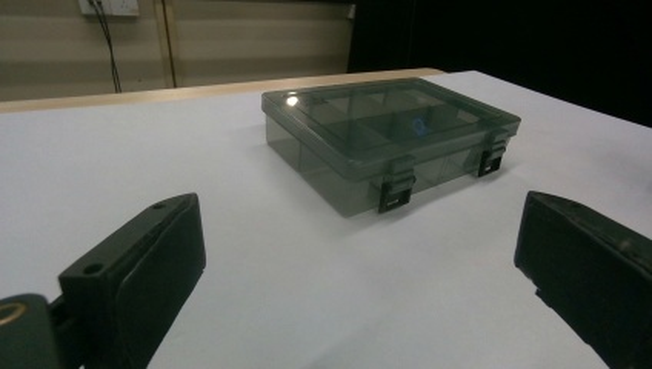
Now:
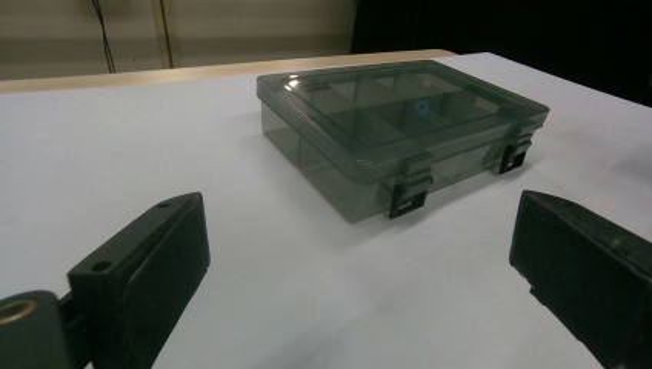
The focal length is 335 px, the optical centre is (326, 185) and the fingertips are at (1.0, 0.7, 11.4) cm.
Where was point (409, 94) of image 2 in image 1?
[397, 107]
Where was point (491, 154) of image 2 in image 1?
[470, 159]
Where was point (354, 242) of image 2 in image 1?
[348, 234]
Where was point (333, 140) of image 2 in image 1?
[329, 145]
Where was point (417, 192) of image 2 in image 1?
[402, 190]
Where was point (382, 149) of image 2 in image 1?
[371, 152]
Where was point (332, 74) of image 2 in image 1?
[328, 91]
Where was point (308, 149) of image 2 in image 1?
[308, 155]
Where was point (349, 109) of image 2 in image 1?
[344, 120]
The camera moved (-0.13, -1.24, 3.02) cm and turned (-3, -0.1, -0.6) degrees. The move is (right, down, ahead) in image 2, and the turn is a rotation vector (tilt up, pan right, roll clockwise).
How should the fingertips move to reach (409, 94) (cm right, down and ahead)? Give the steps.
Same point in image 1: (397, 107)
Lens distortion: small
Without the rotation = (397, 107) rotated by (3, 0.1, 0.6) degrees = (400, 89)
Parallax in x = 400 - 409 = -9 px, too small to triangulate
Depth ~ 30.0 cm
Right of the camera = (x - centre x) * depth / focal length = (409 - 326) * 30.0 / 335 = 7.4 cm
Down from the camera = (y - centre y) * depth / focal length = (94 - 185) * 30.0 / 335 = -8.1 cm
From the fingertips = (right, down, depth) - fingertips = (7.4, -8.1, 30.0) - (1.0, 0.7, 11.4) = (6.4, -8.8, 18.6) cm
Between the fingers? no
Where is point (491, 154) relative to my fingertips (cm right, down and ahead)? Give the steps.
Same point in image 1: (470, 159)
Lens distortion: small
Without the rotation = (470, 159) rotated by (3, 0.1, 0.6) degrees = (472, 143)
Parallax in x = 472 - 491 = -19 px
Pixels from centre = 472 - 326 = 146 px
Depth = (focal length * move right - pixels from centre * move ahead) / parallax = (335 * (-0.13) - 146 * 3.02) / (-19) = (-43.55 - 440.92) / (-19) = -484.47 / (-19) = 25.5 cm
Right of the camera = (x - centre x) * depth / focal length = (491 - 326) * 25.5 / 335 = 12.6 cm
Down from the camera = (y - centre y) * depth / focal length = (154 - 185) * 25.5 / 335 = -2.4 cm
From the fingertips = (right, down, depth) - fingertips = (12.6, -2.4, 25.5) - (1.0, 0.7, 11.4) = (11.6, -3.1, 14.1) cm
Between the fingers? no
